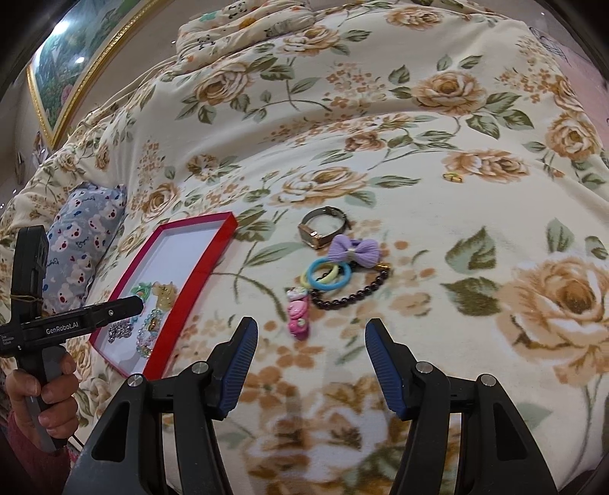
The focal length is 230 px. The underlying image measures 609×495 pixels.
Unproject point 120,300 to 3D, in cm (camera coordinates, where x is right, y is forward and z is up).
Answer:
(-17.8, 16.5, -3.7)

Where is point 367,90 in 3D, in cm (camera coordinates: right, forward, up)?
(14.0, 43.8, 40.7)

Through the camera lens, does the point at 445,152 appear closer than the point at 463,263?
No

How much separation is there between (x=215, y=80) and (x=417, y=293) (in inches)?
27.05

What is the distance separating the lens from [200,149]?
55.7 cm

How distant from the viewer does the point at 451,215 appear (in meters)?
0.226

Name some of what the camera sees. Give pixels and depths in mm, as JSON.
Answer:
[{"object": "watch", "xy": [323, 227], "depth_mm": 292}]

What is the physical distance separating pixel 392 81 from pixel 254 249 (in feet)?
1.669

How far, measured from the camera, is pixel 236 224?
0.371 metres

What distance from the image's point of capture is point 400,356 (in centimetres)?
8.3

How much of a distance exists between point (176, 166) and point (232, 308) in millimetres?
571

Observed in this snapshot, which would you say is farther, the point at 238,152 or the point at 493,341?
the point at 238,152

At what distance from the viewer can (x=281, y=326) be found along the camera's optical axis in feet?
0.683

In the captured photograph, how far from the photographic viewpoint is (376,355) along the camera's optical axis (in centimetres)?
9.9

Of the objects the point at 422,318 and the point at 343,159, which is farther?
the point at 343,159

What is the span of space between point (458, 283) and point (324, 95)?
52.2cm

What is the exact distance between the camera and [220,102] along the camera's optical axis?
496mm

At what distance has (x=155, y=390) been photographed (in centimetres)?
6.4
